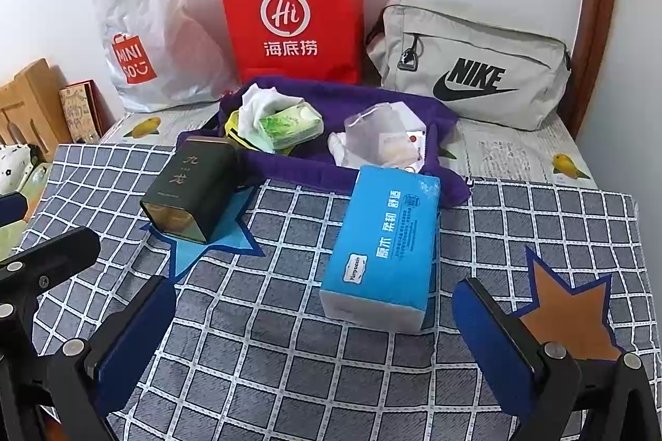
<question>Need depth of the purple fabric basket from the camera. I need it in inches. Format: JSON</question>
<answer>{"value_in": 15.2}</answer>
<question>To pick up the blue tissue pack, how wide is it across, in inches? Format: JSON</question>
<answer>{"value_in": 3.4}</answer>
<question>Distance, the grey Nike pouch seen at (505, 75) to the purple fabric basket seen at (308, 165), in inches? Format: JSON</question>
<answer>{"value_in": 13.8}</answer>
<question>Out of the blue tissue pack and the grey Nike pouch, which one is the farther away? Format: JSON</question>
<answer>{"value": "grey Nike pouch"}</answer>
